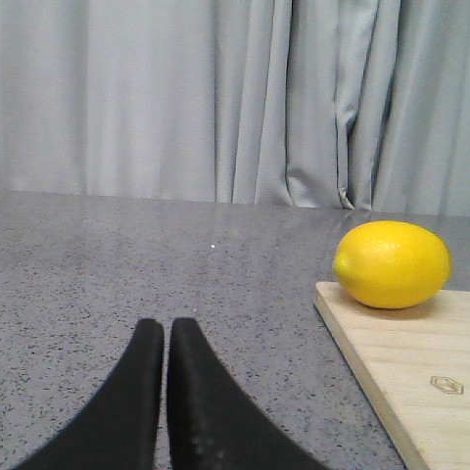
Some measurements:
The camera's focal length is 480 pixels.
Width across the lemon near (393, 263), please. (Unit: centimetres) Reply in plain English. A gripper closing on the lemon near (393, 263) needs an opening of about 8.0 cm.
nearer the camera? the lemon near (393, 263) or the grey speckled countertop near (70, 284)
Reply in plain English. The lemon near (393, 263) and the grey speckled countertop near (70, 284) differ in depth, and the closer of them is the lemon.
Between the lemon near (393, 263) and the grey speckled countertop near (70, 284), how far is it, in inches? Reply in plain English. The direct distance between the grey speckled countertop near (70, 284) and the lemon near (393, 263) works out to 10.1 in.
